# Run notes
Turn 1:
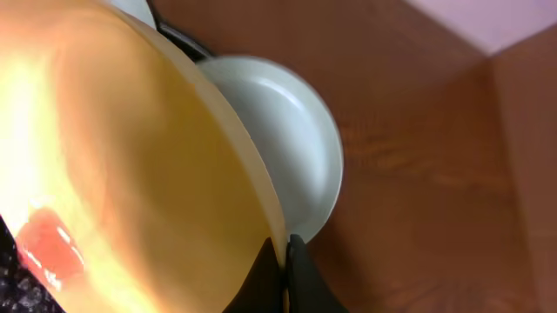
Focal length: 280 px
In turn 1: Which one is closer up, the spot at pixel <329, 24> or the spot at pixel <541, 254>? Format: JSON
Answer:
{"estimate": "spot at pixel <329, 24>"}
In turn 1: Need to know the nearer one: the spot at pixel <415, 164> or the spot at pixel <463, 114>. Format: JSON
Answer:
{"estimate": "spot at pixel <415, 164>"}
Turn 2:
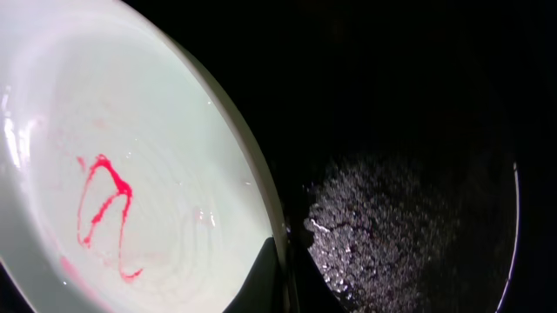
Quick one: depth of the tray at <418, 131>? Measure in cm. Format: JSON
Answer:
{"estimate_cm": 11.4}
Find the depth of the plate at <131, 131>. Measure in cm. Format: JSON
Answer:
{"estimate_cm": 11.9}
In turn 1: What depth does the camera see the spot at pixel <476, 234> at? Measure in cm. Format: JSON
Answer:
{"estimate_cm": 44.9}
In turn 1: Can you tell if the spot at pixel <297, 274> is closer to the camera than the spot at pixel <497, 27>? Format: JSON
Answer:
{"estimate": true}
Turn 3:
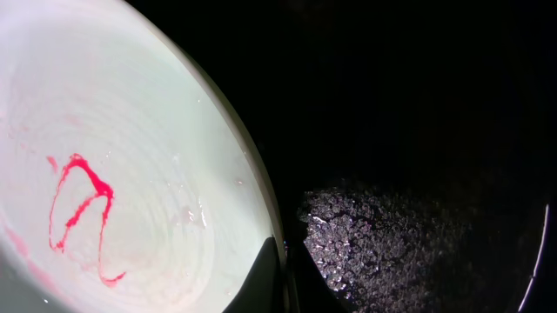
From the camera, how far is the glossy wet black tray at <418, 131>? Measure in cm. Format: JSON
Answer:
{"estimate_cm": 9.9}
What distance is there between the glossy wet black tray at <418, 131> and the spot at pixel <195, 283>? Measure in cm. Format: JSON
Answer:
{"estimate_cm": 11.6}
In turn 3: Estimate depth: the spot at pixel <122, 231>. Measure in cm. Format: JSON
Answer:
{"estimate_cm": 13.5}
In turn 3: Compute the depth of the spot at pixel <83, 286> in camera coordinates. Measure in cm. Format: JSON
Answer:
{"estimate_cm": 15.2}
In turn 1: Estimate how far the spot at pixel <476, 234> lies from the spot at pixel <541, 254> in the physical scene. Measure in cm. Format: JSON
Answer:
{"estimate_cm": 17.1}
